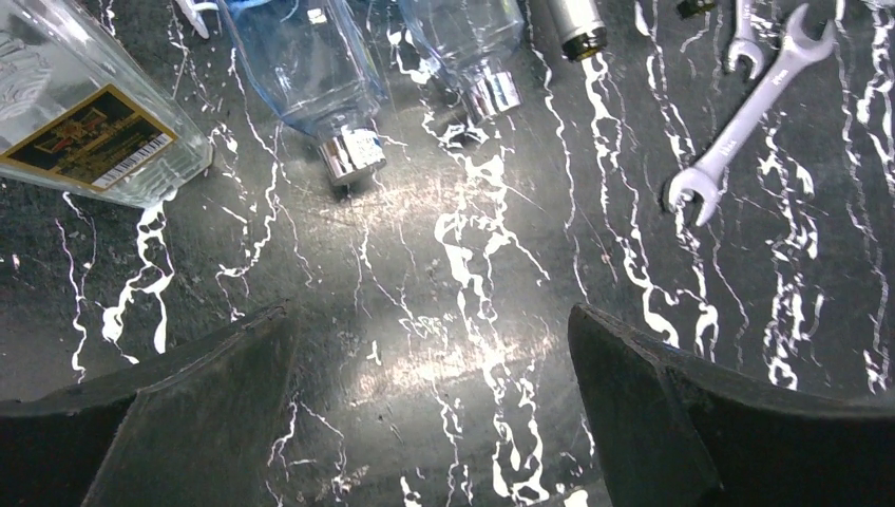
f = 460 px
Vector, fingertips to the black-and-gold label, camera axes x right, y down, z forward, centimeters. Answer: (-13.5, -6.3, 3.0)
vector from the fingertips to the small labelled bottle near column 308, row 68, camera axes (x right, y down, z forward), in centimeters? Answer: (-6.3, -11.3, 7.8)
